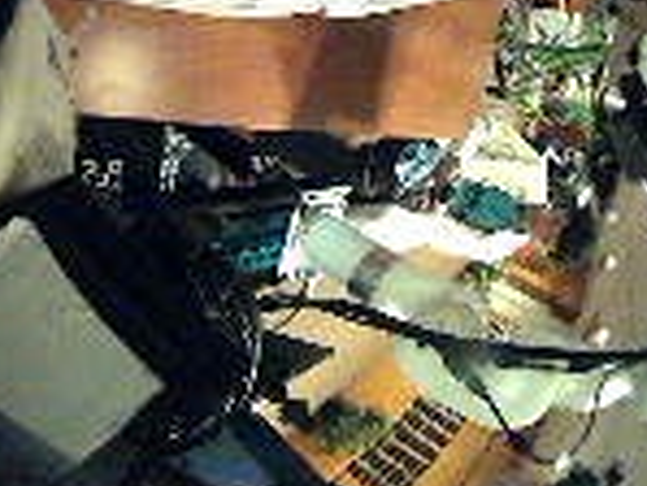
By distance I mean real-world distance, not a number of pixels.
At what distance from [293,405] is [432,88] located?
1.787 feet

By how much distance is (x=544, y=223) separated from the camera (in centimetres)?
116.3

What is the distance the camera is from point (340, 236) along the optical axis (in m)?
0.544

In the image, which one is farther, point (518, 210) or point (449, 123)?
point (518, 210)

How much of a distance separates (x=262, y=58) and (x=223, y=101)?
5.8 centimetres

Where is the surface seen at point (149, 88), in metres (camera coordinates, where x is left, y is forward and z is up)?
(0.134, 0.211, 0.112)

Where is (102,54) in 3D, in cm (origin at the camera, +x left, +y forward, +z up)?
(15.5, 16.8, 12.1)

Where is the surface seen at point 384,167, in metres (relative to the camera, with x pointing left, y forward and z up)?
(-0.183, 0.969, 0.215)

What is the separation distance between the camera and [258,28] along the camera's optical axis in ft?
0.807

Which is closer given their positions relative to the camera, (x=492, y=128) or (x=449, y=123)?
(x=449, y=123)

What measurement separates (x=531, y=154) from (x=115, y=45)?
139.7 cm

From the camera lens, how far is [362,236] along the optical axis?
1.807 feet

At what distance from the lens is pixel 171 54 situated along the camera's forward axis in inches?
8.10

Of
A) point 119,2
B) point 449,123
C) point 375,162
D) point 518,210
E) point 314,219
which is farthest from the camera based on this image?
point 518,210

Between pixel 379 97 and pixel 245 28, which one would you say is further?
pixel 379 97

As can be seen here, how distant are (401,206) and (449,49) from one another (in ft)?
1.610

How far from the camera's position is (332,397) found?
508.0 cm

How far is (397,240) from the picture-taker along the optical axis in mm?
1026

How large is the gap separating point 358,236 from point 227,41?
0.375m

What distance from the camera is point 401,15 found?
0.389m

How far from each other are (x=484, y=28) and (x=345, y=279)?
0.656m

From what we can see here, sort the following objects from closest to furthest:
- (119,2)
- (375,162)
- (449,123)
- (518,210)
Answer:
(119,2) < (449,123) < (375,162) < (518,210)

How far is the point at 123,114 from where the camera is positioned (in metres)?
0.208
